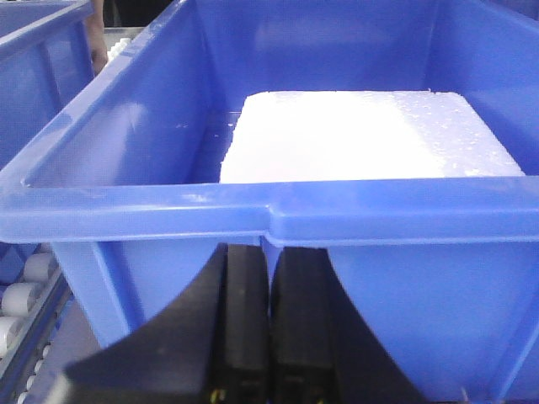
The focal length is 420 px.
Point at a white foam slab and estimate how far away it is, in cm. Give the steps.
Pixel: (362, 138)
Edge pixels: (232, 138), (490, 130)
Apparent size = sqrt((490 - 232)**2 + (138 - 130)**2) = 258 px
True size ~ 24.5 cm
Distance from the camera = focal length * true size / apparent size = 420 * 24.5 / 258 = 39.9 cm
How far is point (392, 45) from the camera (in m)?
0.572
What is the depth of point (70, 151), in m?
0.211
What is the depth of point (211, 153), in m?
0.518
